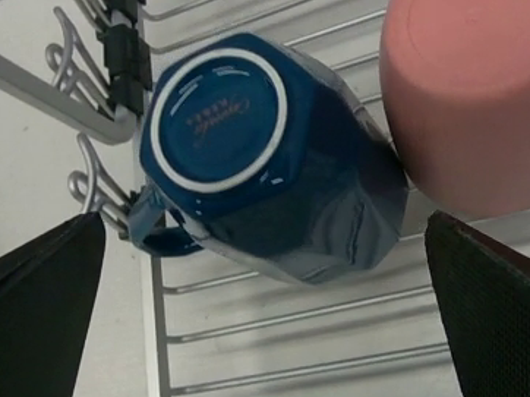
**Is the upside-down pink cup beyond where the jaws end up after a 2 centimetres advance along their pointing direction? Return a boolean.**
true

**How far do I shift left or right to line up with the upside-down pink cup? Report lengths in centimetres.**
right 6.2 centimetres

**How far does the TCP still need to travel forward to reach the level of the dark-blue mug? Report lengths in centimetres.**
2.2 centimetres

